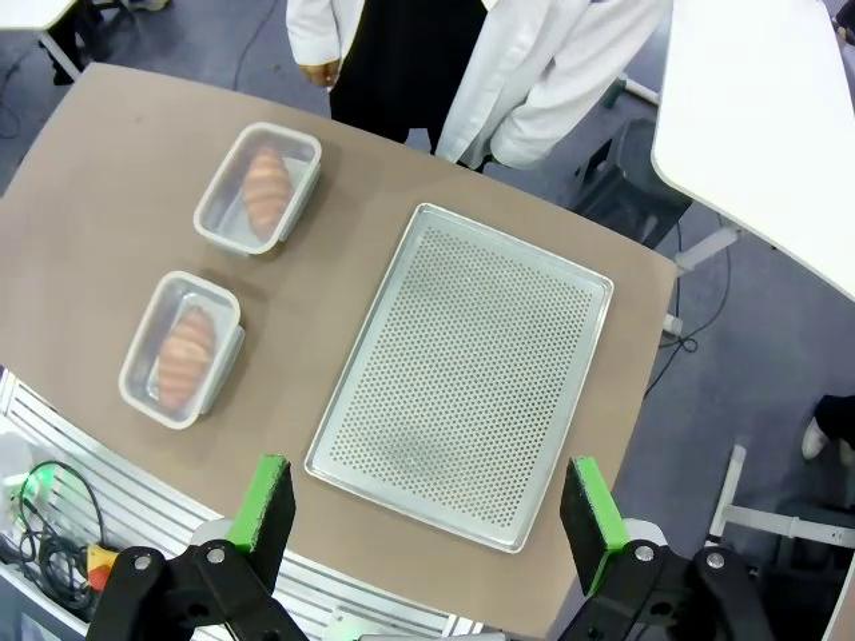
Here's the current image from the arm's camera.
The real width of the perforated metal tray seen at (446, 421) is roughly 30.7 centimeters.
